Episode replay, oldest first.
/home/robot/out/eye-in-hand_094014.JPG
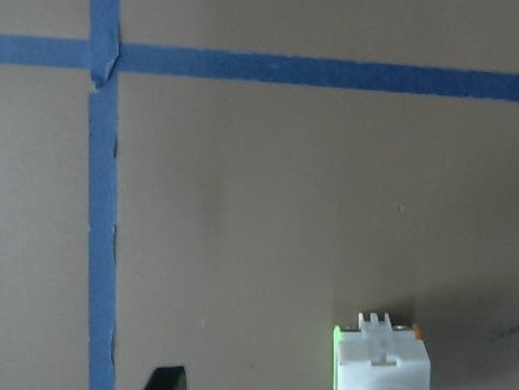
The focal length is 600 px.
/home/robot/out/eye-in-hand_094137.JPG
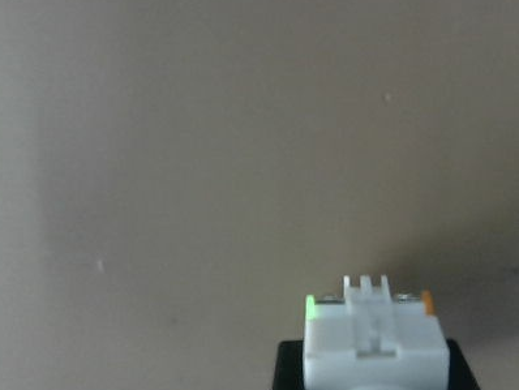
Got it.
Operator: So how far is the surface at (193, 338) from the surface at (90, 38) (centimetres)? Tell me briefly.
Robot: ~8.3cm
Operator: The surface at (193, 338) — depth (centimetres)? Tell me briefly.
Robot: About 17.0cm.
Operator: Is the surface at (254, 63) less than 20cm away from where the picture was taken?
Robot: yes
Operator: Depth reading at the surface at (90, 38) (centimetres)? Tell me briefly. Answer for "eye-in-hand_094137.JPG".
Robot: Looks like 14.2cm.
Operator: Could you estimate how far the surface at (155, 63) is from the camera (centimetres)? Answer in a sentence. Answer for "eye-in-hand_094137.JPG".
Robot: The surface at (155, 63) sits about 14.4cm away.
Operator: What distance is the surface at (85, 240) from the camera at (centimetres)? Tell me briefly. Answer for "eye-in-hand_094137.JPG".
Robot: Depth: 16.0cm.
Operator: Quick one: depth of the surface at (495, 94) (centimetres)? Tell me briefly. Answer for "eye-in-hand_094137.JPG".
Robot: About 14.5cm.
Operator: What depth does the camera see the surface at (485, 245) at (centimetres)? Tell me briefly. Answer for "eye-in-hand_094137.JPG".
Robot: About 16.0cm from the camera.
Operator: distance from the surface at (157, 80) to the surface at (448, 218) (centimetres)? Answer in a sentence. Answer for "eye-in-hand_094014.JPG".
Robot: That's roughly 11.3cm.
